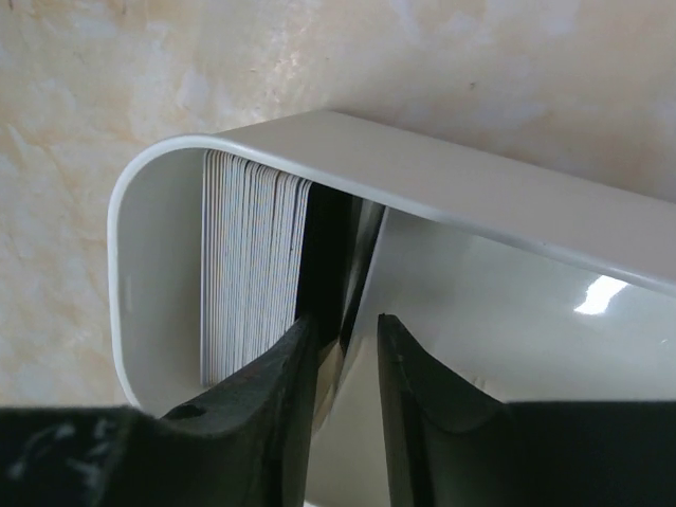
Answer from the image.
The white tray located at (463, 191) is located 6 cm from the end effector's fingertips.
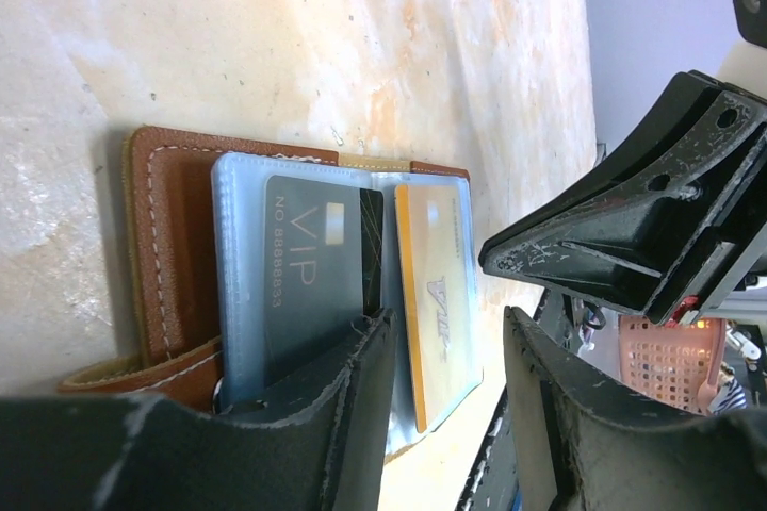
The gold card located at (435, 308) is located 2 cm from the end effector's fingertips.
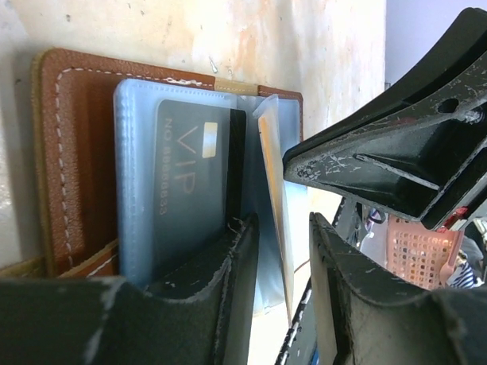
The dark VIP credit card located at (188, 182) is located 6 cm from the end effector's fingertips.
